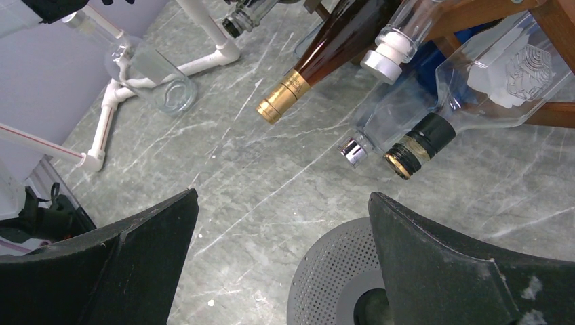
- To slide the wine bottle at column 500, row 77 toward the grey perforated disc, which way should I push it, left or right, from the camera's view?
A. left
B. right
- A.
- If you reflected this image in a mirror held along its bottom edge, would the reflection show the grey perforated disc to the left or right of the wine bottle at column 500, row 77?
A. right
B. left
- B.
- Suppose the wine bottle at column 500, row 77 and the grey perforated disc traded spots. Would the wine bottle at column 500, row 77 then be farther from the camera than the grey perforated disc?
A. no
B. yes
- B.
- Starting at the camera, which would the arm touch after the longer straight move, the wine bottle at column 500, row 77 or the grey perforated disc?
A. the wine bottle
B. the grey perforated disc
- B.
